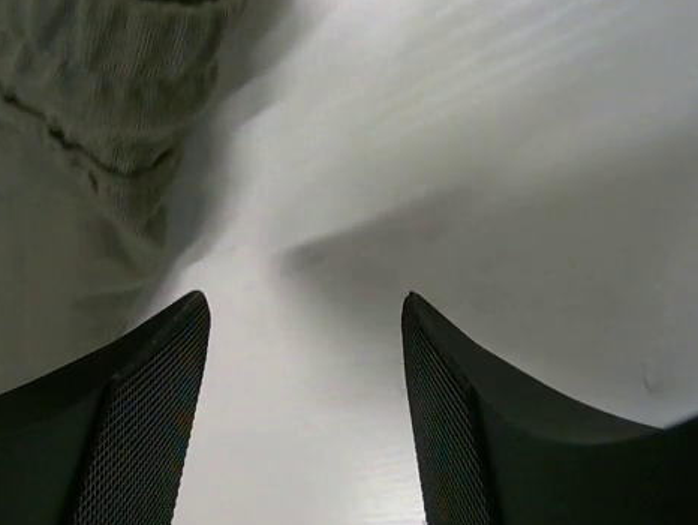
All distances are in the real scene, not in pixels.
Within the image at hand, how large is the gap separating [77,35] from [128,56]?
0.01 metres

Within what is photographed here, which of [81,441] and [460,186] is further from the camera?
[460,186]

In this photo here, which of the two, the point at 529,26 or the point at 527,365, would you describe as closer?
the point at 529,26

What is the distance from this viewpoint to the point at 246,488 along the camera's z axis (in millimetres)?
251

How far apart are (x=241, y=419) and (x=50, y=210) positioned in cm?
10.3

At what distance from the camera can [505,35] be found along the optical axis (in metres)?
0.11

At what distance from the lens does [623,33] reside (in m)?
0.11

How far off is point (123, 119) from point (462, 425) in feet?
0.32

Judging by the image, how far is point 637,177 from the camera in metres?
0.12

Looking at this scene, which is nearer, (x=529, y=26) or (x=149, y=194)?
(x=529, y=26)

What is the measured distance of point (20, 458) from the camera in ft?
0.20

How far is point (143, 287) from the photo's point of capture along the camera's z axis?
0.652 feet

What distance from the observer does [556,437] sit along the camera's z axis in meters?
0.06

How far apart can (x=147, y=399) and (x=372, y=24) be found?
0.09 meters

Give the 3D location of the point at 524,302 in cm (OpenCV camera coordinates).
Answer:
(4.4, 1.0, 14.8)

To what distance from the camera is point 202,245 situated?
17.8cm

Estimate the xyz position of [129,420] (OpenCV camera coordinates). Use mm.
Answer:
(-35, 25, 93)

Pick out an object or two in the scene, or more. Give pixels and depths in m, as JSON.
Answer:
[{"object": "ribbed waistband", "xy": [75, 69], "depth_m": 0.123}]
